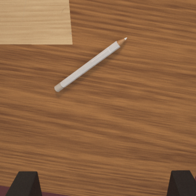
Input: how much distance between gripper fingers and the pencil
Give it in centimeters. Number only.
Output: 20.1
